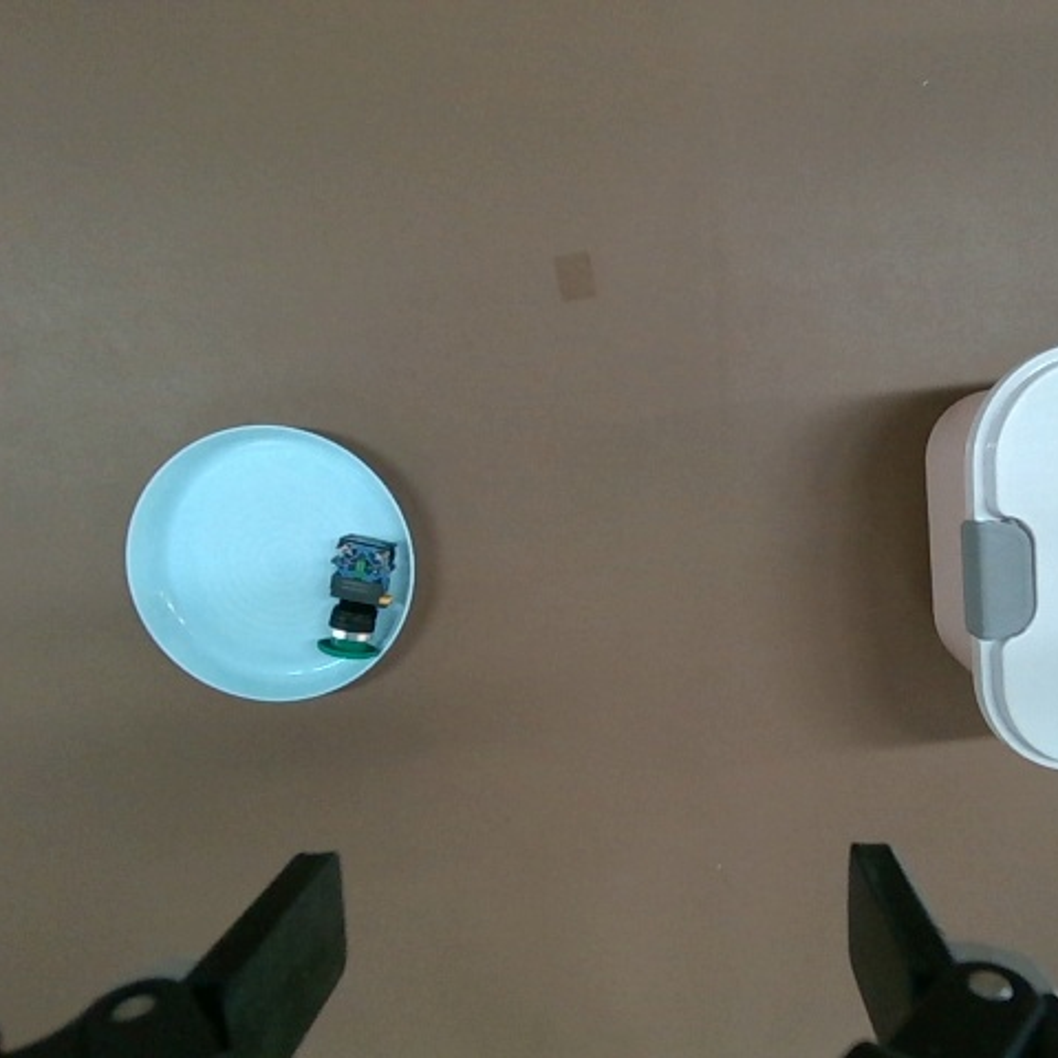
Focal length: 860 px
Operator: Suppose a robot drags the pale blue plate at [232, 565] a little to the right. Relative to the image, is that away from the centre or toward the centre?
A. away from the centre B. toward the centre
Robot: B. toward the centre
Operator: To grab the pale blue plate at [232, 565], should the gripper move toward the right or left side of the image?
A. right B. left
Robot: B. left
